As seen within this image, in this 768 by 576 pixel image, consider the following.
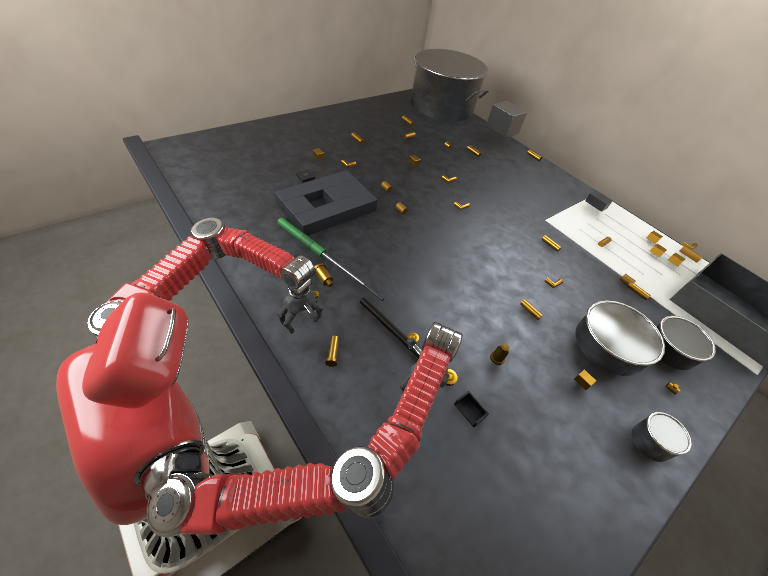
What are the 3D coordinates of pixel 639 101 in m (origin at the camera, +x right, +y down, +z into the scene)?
(1.500, -1.095, 2.216)

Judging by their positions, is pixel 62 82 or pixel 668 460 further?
pixel 62 82

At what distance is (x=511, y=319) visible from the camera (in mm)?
1437

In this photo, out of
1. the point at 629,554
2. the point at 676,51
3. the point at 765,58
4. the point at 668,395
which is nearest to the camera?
the point at 629,554

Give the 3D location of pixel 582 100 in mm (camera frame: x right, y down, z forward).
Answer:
(1295, -1223, 2462)

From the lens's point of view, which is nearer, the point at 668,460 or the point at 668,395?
the point at 668,460

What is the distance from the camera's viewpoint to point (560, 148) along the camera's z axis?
270.5 cm

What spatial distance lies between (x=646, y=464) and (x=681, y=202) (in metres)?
1.81

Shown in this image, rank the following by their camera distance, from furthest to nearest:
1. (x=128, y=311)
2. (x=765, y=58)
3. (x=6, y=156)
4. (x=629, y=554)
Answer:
(x=6, y=156), (x=765, y=58), (x=629, y=554), (x=128, y=311)

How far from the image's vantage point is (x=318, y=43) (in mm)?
2753

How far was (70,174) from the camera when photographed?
2370 millimetres

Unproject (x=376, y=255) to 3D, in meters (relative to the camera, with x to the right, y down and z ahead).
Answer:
(-0.031, -0.135, 1.571)

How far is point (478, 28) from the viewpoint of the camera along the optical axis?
284.6 centimetres

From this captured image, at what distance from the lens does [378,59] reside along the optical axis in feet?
10.30

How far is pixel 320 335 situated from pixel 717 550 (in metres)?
2.07

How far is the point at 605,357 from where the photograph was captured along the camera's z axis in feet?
4.28

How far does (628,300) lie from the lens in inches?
62.18

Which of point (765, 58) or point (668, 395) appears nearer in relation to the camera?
point (668, 395)

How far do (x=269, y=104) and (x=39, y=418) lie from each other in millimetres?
2378

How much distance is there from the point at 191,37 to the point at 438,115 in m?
1.57

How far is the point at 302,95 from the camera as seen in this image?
9.671 ft

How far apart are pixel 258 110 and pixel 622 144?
251.4 cm

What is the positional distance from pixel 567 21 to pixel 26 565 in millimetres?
3778
